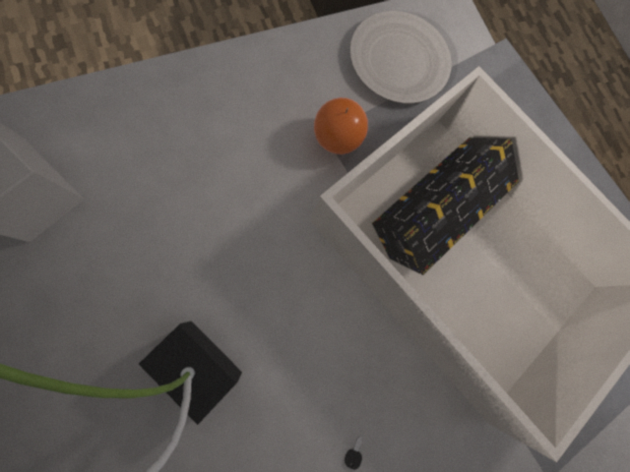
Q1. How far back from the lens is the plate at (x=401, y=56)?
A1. The plate at (x=401, y=56) sits about 587 mm away.

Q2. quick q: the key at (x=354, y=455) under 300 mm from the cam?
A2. nope

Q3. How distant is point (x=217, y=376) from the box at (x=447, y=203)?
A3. The distance is about 363 mm.

